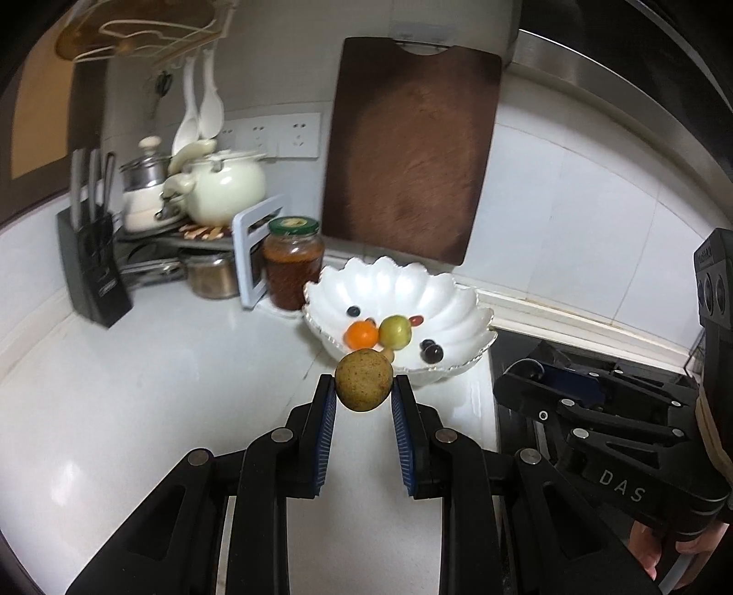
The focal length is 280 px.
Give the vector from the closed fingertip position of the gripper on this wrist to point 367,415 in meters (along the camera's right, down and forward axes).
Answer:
(0.006, 0.087, 0.180)

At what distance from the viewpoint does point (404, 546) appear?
18.1cm

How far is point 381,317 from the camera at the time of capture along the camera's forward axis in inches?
18.60

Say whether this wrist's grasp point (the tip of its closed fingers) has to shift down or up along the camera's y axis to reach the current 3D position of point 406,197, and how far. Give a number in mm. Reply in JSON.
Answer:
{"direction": "up", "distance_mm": 223}

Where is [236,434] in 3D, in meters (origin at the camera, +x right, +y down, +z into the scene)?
(-0.137, 0.135, 0.265)

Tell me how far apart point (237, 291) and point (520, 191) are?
540mm

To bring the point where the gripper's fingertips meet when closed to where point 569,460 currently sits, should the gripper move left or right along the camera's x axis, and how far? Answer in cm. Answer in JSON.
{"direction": "right", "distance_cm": 7.3}

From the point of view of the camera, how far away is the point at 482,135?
0.35 metres

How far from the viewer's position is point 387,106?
366mm

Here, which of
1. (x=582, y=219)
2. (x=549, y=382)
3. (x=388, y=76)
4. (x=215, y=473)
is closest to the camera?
(x=215, y=473)

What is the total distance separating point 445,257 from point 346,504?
406 mm

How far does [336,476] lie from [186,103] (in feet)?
2.12

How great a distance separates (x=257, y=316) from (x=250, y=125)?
0.39 metres

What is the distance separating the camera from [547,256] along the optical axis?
44.4 centimetres

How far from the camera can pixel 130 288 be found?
0.48 m

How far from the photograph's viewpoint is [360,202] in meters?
0.47

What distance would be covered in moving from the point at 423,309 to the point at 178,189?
1.481 ft

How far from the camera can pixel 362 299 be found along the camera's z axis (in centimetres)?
48.8

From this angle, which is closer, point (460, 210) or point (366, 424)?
point (366, 424)

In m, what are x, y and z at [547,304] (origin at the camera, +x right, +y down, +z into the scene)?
(0.382, -0.012, 0.491)

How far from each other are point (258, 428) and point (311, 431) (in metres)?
0.24

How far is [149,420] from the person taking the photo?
0.25 m

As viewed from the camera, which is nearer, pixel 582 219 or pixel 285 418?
pixel 285 418

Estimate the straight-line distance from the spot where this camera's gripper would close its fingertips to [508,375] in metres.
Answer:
0.08

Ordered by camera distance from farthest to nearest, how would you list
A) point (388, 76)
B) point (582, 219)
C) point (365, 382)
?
point (582, 219)
point (388, 76)
point (365, 382)

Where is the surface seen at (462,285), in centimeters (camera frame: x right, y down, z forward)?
(19.7, -4.8, 52.6)

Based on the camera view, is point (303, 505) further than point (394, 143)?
No
